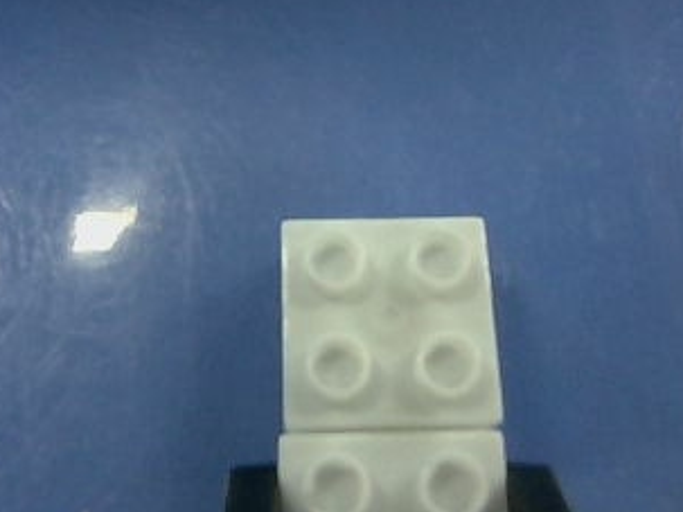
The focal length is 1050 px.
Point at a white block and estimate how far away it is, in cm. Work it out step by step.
Position in the image: (391, 346)
Opposite edges: (389, 219), (393, 426)
Apparent size = sqrt((393 - 389)**2 + (426 - 219)**2) = 207 px
Real size ~ 3.1 cm
Distance = focal length * real size / apparent size = 1050 * 3.1 / 207 = 15.7 cm
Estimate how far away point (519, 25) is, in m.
0.203
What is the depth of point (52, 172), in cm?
18.7
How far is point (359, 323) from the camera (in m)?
0.156
